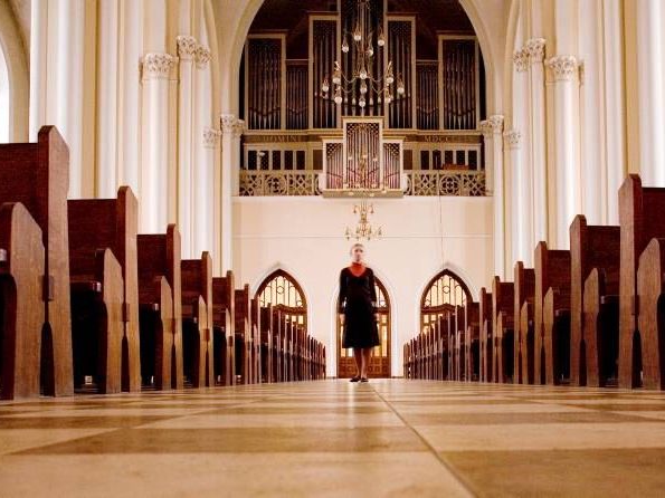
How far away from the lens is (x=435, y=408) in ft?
8.63

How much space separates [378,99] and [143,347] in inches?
746

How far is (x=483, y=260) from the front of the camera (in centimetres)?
2529

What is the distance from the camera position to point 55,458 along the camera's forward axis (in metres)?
1.16

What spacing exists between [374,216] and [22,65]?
9.20 metres

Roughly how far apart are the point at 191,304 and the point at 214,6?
53.6 feet

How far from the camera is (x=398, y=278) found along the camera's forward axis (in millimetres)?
25315

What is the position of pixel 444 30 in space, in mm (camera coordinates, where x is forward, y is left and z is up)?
(27189, -2992, 5850)

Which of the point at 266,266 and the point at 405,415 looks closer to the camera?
the point at 405,415

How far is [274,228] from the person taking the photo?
25.3 meters

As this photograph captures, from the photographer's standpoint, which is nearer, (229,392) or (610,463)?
(610,463)

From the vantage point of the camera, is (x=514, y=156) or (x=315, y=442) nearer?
(x=315, y=442)

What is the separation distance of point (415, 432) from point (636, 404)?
56.6 inches

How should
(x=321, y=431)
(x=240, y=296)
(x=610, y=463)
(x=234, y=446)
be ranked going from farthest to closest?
(x=240, y=296)
(x=321, y=431)
(x=234, y=446)
(x=610, y=463)

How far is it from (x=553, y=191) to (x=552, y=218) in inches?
19.1

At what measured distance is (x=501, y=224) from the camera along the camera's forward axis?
24.2 metres

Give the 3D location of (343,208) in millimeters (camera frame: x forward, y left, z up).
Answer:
(25504, -281, 1026)

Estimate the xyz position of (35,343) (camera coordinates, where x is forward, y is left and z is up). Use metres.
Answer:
(4.36, 1.28, -0.41)

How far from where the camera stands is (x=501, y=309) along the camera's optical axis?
459 inches

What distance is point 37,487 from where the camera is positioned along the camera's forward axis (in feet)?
2.93

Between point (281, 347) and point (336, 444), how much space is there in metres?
15.1

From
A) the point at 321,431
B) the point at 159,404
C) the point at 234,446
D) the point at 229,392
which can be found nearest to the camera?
the point at 234,446

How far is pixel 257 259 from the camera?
2526cm
